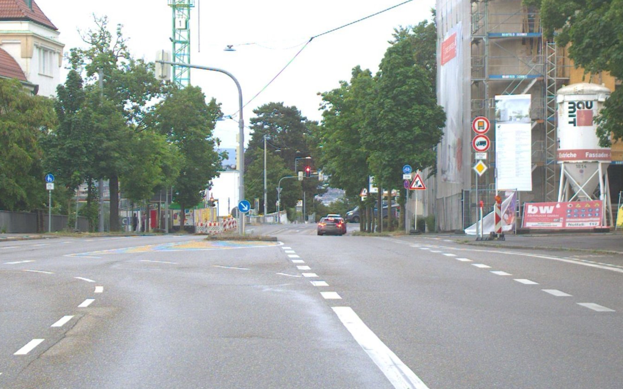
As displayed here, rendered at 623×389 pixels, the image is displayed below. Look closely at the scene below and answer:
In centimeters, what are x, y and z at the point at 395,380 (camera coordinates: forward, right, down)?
(1277, 67, 147)

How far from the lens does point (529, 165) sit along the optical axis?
72.4 metres

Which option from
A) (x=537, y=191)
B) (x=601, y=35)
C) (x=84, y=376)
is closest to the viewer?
(x=84, y=376)

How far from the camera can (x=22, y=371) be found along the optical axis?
519 inches

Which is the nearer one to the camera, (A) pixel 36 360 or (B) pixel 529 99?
(A) pixel 36 360

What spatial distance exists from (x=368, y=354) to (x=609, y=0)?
35538 millimetres

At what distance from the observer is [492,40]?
257ft

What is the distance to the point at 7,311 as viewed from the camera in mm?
19973

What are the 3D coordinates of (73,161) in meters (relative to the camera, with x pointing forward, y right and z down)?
(77.55, -11.62, -1.60)

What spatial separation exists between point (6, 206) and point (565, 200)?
83.6 ft

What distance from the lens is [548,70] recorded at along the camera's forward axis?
252ft

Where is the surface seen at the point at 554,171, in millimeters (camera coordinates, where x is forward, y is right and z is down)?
(76639, 11618, -1122)

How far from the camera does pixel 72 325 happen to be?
17.5m

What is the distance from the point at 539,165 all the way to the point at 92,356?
59143mm

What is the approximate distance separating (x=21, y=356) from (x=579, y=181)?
198ft

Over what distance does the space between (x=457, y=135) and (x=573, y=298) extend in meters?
54.7

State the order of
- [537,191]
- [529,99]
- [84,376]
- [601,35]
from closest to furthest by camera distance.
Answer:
[84,376], [601,35], [529,99], [537,191]

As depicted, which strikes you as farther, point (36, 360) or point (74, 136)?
point (74, 136)

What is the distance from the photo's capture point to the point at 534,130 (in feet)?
237

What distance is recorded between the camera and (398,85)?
7668cm

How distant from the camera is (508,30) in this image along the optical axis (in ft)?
256

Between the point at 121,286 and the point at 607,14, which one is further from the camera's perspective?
the point at 607,14

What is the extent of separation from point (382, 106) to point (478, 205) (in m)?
7.98
